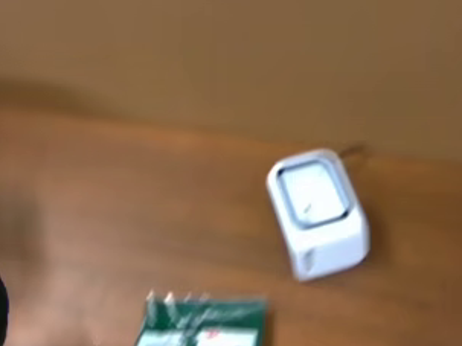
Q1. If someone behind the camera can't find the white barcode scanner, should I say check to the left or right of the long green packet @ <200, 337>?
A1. right

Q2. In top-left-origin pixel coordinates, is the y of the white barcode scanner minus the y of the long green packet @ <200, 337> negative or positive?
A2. negative

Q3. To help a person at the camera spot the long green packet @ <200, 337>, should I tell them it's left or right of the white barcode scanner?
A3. left

